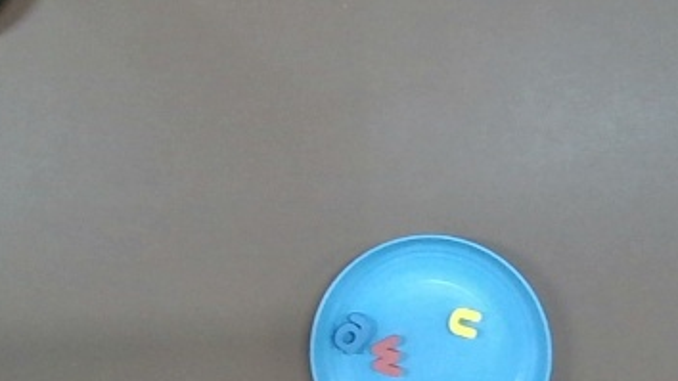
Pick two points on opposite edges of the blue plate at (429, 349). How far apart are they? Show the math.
Actual span ~ 19.7 cm
Opposite edges: (311, 353), (550, 353)
Span in the image = 550 - 311 = 239 px
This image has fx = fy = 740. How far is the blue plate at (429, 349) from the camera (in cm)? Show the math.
Depth = focal length * actual span / span in the image = 740 * 19.7 / 239 = 61.0 cm
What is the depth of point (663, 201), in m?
0.608
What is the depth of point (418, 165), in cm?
62.5
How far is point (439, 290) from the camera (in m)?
0.623
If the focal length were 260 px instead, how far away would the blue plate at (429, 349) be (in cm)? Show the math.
Depth = focal length * actual span / span in the image = 260 * 19.7 / 239 = 21.4 cm
